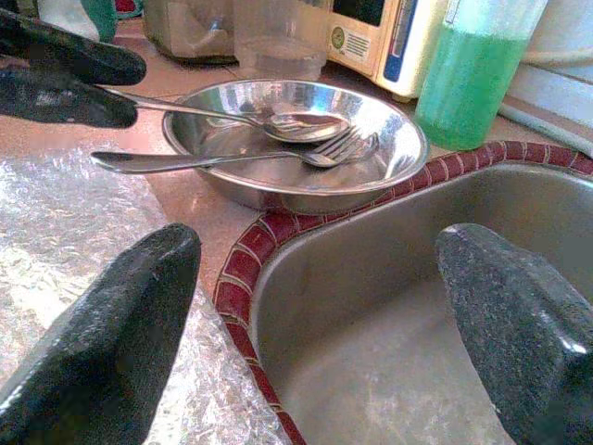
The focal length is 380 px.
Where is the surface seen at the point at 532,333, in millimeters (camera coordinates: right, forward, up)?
(42, 63, -20)

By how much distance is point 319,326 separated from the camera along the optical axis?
0.923 ft

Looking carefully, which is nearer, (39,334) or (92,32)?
(39,334)

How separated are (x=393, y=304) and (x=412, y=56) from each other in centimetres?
21.4

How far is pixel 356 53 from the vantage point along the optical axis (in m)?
0.35

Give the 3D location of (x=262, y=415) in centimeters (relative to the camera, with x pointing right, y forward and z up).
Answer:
(-0.9, 10.7, -5.7)

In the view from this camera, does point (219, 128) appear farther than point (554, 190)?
No

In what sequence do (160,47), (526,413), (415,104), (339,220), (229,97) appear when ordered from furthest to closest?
(160,47), (415,104), (229,97), (339,220), (526,413)

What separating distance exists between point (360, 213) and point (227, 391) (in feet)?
0.52

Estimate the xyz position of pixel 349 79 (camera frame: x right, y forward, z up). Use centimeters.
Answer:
(5.8, 37.7, 14.4)

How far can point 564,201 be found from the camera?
305 millimetres

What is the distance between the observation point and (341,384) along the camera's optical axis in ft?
0.96

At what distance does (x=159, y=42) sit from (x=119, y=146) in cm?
20.0

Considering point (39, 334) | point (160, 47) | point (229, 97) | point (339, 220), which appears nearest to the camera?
point (39, 334)

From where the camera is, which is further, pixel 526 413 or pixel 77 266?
pixel 77 266

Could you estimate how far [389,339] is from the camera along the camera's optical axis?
12.74 inches

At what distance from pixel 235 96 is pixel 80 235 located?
163 millimetres

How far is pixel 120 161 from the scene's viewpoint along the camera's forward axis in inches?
6.14

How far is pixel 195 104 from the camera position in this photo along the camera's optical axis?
25.7 cm

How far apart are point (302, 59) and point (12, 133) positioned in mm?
250

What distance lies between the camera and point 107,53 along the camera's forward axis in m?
0.18

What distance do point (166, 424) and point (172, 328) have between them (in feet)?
0.14

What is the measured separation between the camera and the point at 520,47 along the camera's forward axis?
252mm
